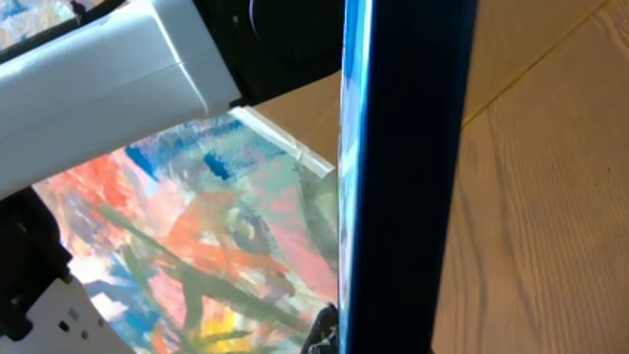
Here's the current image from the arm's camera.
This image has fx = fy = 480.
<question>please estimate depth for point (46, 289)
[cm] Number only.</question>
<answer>30.6</answer>
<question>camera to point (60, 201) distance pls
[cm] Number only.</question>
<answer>110.1</answer>
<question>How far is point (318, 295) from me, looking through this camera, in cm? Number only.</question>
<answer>109.6</answer>
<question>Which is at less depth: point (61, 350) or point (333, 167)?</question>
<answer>point (61, 350)</answer>
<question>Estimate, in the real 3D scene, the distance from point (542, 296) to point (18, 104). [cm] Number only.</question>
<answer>40.4</answer>
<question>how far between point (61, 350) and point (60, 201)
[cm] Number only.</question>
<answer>89.6</answer>
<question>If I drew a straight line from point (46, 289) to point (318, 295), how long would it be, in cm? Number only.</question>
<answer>83.3</answer>
